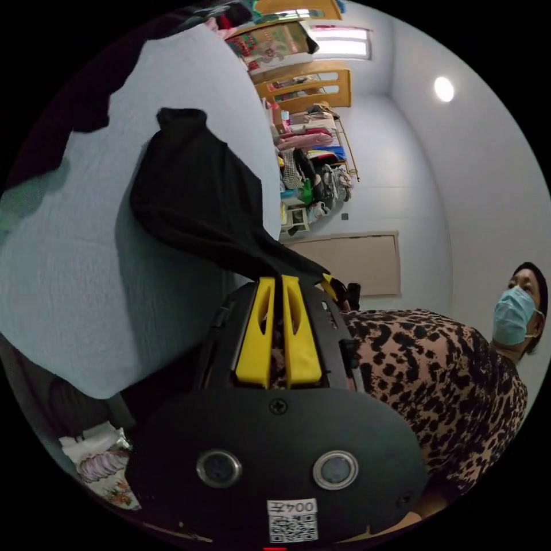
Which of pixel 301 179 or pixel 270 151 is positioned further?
pixel 301 179

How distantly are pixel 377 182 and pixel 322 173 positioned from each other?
46.92 inches

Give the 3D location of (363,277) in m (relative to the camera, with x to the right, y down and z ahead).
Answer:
(1.526, -0.054, 2.643)

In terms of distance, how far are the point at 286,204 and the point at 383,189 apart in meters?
1.866

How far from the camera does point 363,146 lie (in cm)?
227.3

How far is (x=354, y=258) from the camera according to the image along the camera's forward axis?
104.30 inches

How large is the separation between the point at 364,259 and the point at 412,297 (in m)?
1.221

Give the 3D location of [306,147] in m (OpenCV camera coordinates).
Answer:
(0.488, -2.239, 2.178)

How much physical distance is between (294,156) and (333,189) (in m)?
0.783

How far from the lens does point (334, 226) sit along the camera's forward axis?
2.677 m

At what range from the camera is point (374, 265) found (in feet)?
8.399

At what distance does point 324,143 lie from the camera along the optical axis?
6.904 feet

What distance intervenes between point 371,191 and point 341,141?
45.35 inches

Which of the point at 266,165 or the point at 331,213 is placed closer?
the point at 266,165

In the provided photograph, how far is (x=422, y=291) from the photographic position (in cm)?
233.6

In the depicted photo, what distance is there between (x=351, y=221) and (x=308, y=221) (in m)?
0.808

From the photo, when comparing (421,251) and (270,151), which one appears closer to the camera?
(270,151)

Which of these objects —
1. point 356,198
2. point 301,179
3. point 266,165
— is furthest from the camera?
point 356,198

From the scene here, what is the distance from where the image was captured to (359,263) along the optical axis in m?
2.638

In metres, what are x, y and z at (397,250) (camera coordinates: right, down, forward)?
(2.141, -0.534, 2.404)

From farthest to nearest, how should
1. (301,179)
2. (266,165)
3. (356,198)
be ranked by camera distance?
(356,198) → (301,179) → (266,165)

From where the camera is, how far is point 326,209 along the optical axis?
2420 millimetres

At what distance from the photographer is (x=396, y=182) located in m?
2.221
